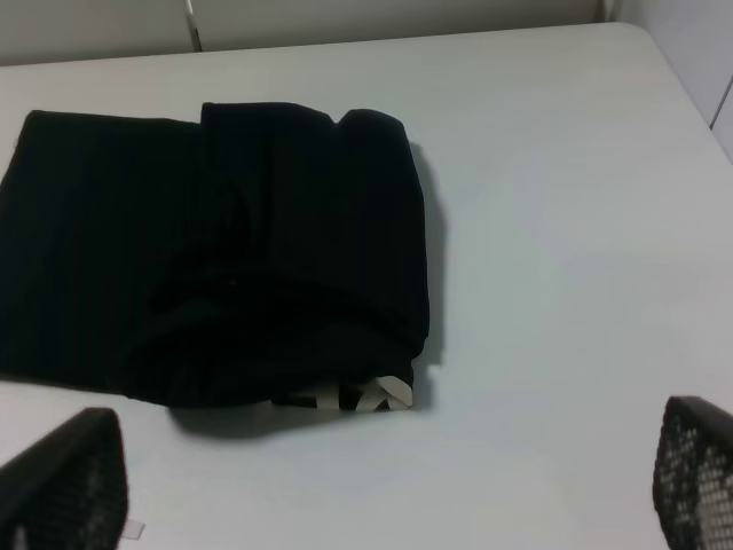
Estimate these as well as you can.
camera to the point at (569, 274) longer than camera to the point at (167, 101)?
a) No b) Yes
a) No
How far does the camera sit from the point at (241, 422)?
a) 754 millimetres b) 414 millimetres c) 227 millimetres d) 125 millimetres
b) 414 millimetres
Say whether the point at (393, 29) sits closer to the lens than the point at (288, 273) does.
a) No b) Yes
a) No
Am I right that the point at (330, 77) is closer to the camera than the point at (283, 372), or not?
a) Yes b) No
b) No
